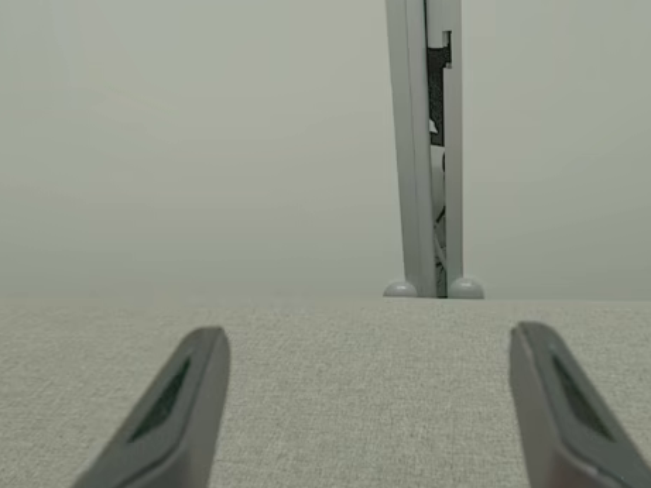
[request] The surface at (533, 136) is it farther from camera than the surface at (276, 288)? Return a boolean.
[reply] False
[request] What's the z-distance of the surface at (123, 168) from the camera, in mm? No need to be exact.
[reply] 774 mm
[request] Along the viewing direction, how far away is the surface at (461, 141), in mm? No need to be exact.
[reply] 702 mm
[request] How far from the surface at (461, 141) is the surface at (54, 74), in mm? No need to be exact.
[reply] 429 mm
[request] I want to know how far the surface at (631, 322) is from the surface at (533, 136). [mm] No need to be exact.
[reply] 318 mm
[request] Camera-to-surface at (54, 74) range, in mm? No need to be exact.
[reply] 751 mm
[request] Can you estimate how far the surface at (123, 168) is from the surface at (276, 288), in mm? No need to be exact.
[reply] 211 mm
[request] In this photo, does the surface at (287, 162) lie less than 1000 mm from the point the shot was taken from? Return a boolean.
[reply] True
